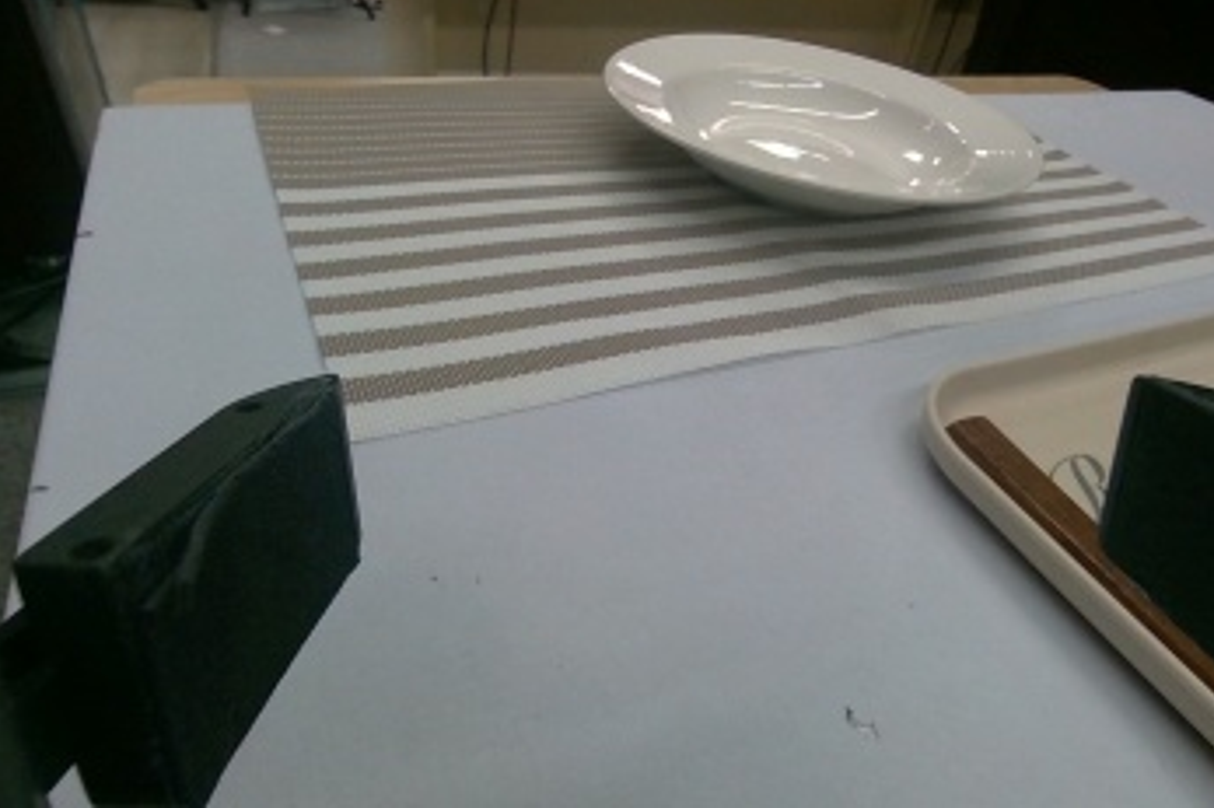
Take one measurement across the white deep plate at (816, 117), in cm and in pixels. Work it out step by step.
Real size ≈ 19.9 cm
Edge pixels: (608, 81), (1038, 177)
Apparent size = √((1038 − 608)² + (177 − 81)²) = 441 px
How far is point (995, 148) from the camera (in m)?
0.369
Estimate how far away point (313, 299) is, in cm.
24.3
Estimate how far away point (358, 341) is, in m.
0.231
